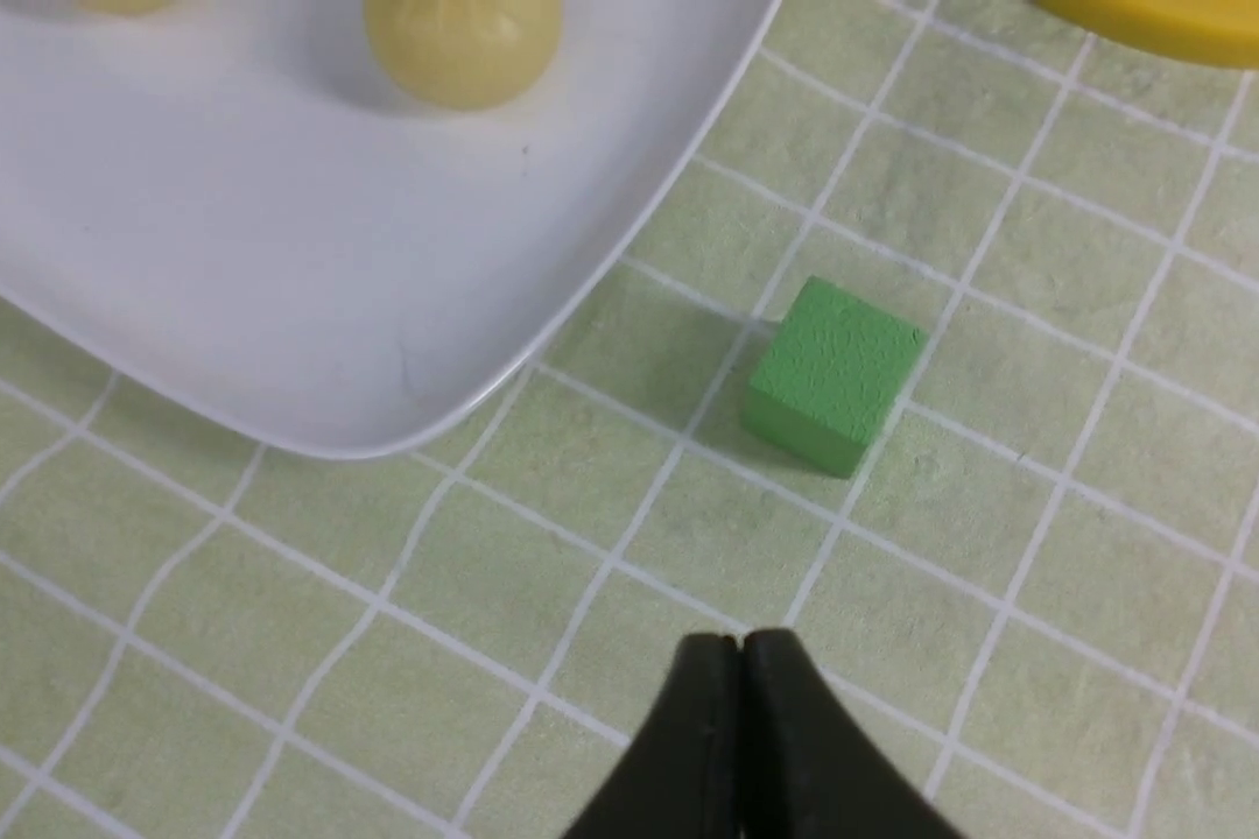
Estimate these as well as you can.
width of the green cube (cm) ... 3.4
